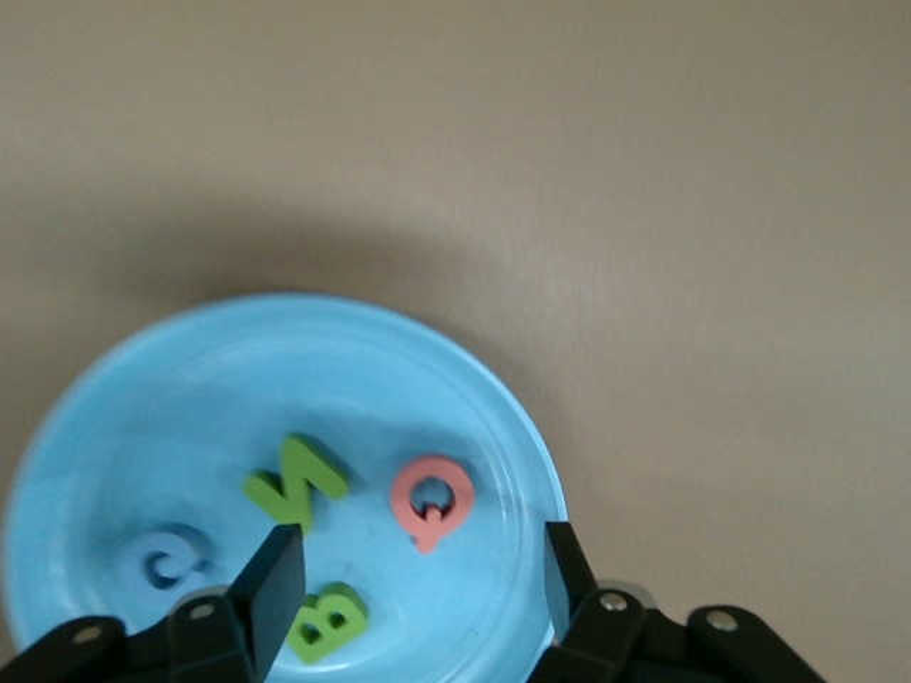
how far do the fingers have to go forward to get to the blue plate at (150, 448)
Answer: 0.045 meters ahead.
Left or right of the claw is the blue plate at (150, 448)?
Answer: Left.
